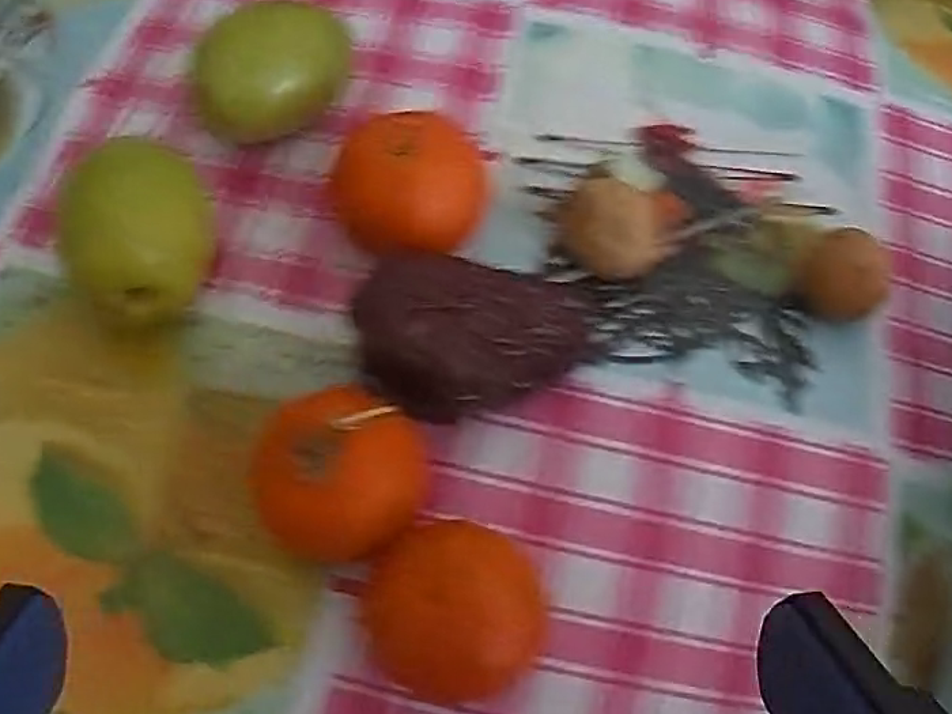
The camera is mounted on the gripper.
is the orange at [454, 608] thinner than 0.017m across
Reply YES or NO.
NO
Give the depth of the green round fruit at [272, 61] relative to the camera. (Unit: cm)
Estimated at 20.4cm.
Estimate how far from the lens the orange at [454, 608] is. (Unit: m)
About 0.144m from the camera.
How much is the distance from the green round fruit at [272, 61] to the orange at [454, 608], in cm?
I get 14.1cm.
